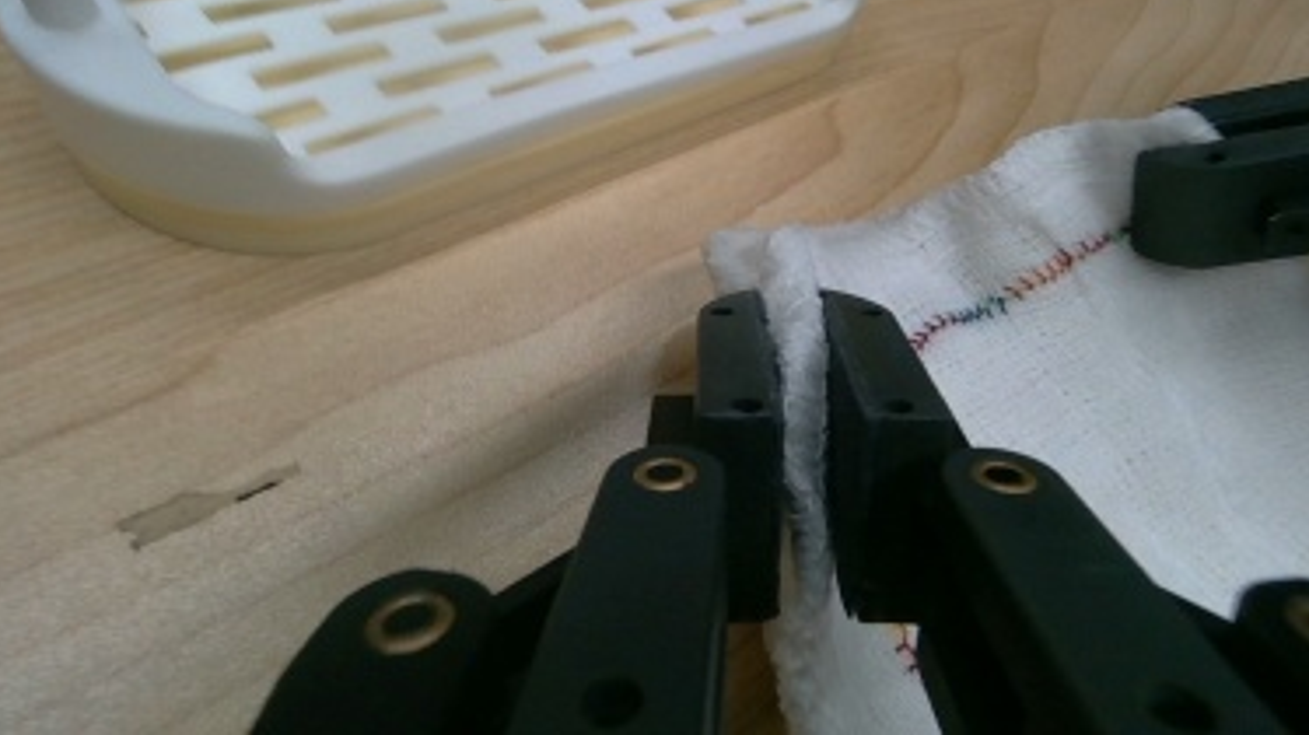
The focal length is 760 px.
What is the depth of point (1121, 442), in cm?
12.9
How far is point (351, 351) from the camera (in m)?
0.113
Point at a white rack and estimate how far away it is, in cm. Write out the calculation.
Location: (428, 36)
Edges: (36, 75), (806, 75)
Span in the image = 806 - 36 = 770 px
Physical span ≈ 13.8 cm
Distance = focal length * physical span / span in the image = 760 * 13.8 / 770 = 13.6 cm
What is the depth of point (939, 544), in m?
0.070
